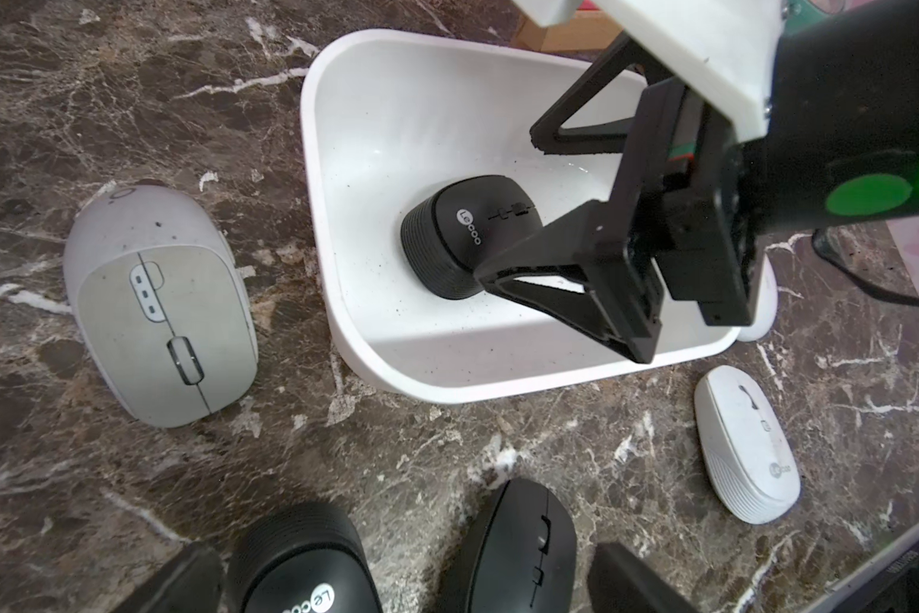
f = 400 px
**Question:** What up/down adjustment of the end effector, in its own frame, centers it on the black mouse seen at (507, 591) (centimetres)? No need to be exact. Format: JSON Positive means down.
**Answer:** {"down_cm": 9}

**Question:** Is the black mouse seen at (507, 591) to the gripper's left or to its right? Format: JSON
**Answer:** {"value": "right"}

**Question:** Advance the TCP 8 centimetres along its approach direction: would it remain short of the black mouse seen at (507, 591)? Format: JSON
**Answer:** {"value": false}

